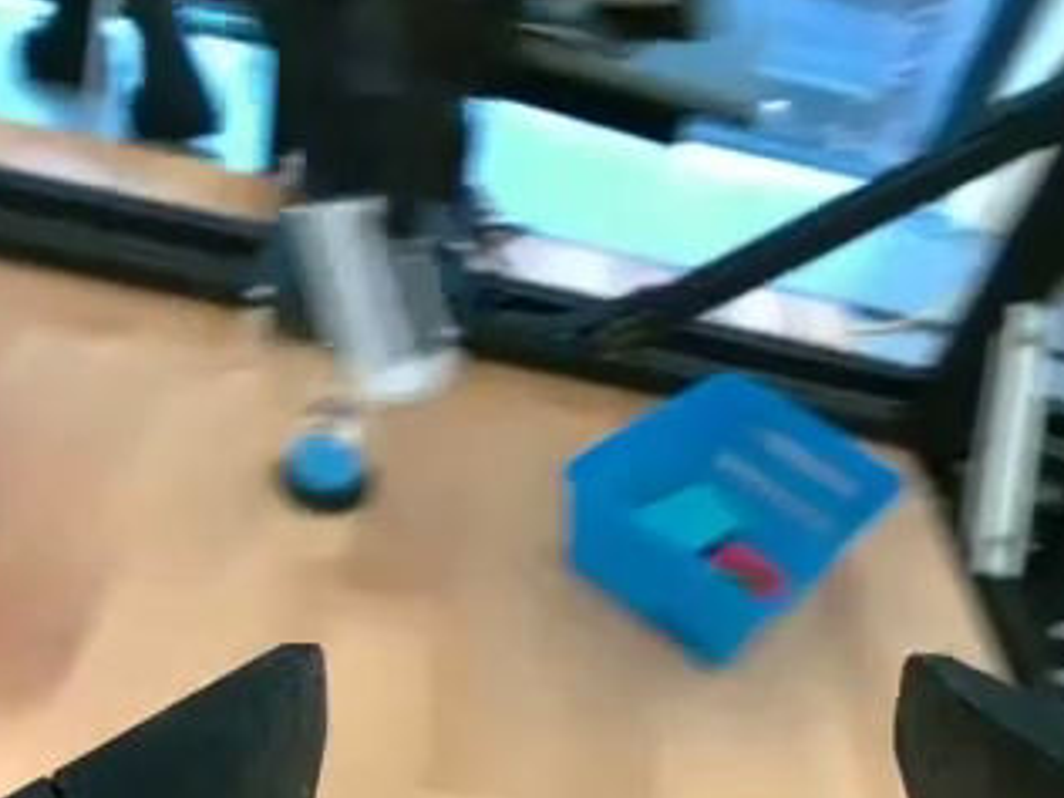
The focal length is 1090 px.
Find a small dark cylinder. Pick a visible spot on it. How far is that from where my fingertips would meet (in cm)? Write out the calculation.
Where the fingertips would meet: at (606, 697), depth ≈ 11.0 cm
Small dark cylinder: at (321, 469), depth ≈ 51.4 cm
Ahead = object depth − fingertip depth = 51.4 − 11.0 = 40.4 cm
Right of the fingertips ≈ -9.7 cm
Down from the fingertips ≈ -3.6 cm
Distance = √(ahead² + right² + down²) = √(40.4² + (-9.7)² + (-3.6)²) = 41.7 cm
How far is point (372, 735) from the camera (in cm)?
42.5
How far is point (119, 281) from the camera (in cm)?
61.7
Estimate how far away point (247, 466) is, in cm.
52.8
